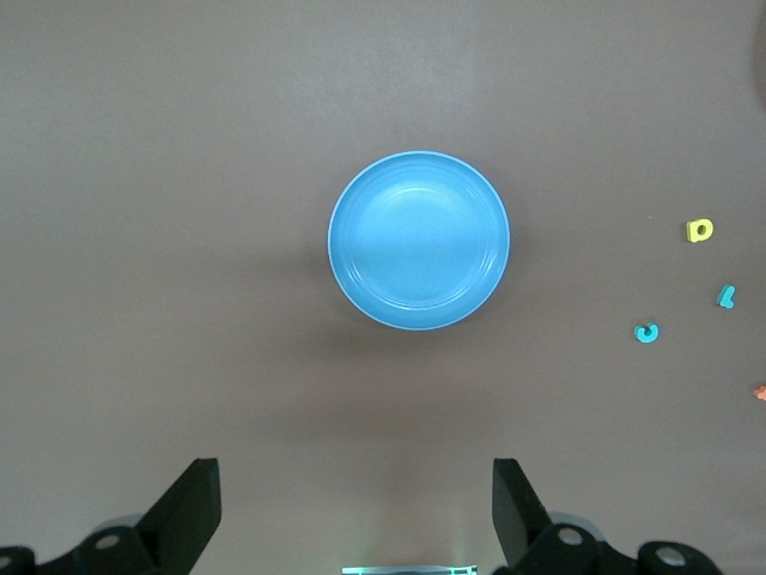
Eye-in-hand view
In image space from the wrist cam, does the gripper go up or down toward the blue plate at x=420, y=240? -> Up.
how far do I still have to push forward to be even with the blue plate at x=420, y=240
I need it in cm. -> 36.5 cm.
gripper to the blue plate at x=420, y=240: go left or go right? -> Right.
